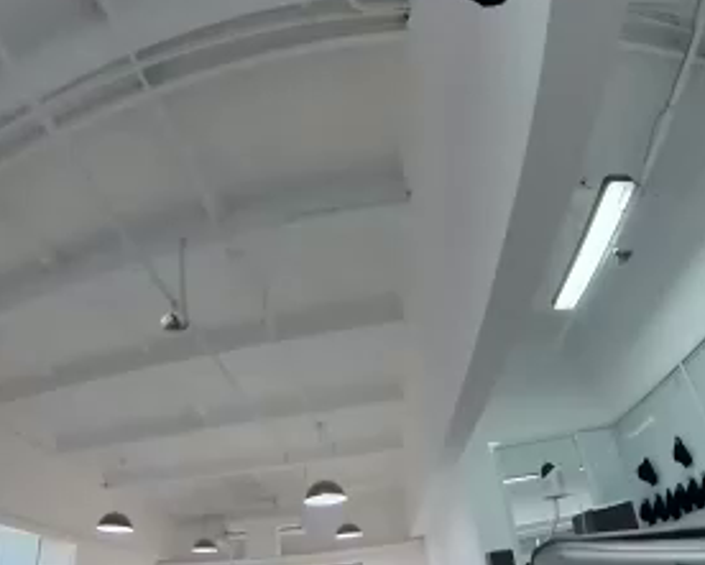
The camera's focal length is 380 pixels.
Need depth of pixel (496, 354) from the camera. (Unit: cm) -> About 197.3 cm.
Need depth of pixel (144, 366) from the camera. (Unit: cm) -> About 382.8 cm.
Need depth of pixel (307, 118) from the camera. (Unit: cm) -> About 257.3 cm.
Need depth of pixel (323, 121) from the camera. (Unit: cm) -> About 260.6 cm.
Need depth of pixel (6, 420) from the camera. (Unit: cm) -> About 394.0 cm.
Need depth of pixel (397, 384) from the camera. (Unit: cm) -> About 496.8 cm.
